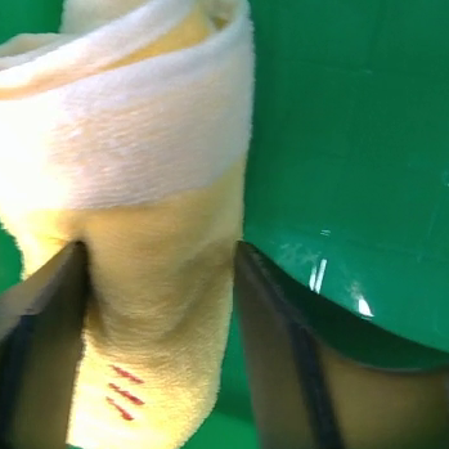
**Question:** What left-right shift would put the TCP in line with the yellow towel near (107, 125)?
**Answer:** Left: 11 millimetres.

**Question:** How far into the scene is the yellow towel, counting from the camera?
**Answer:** 110 millimetres.

